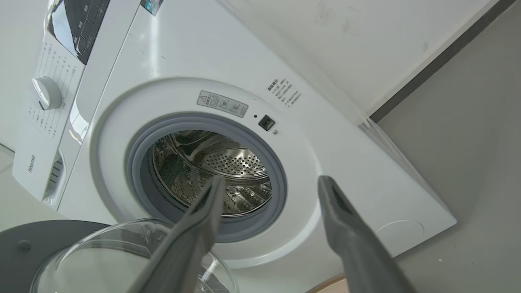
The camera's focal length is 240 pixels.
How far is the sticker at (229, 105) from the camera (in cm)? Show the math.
Real size ≈ 8.3 cm
Opposite edges: (199, 96), (246, 111)
Apparent size = √((246 − 199)² + (111 − 96)²) = 49 px
Depth = focal length × real size ÷ apparent size = 240 × 8.3 ÷ 49 = 40.7 cm
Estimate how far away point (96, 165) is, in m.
0.491
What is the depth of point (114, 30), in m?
0.339
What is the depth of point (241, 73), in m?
0.357
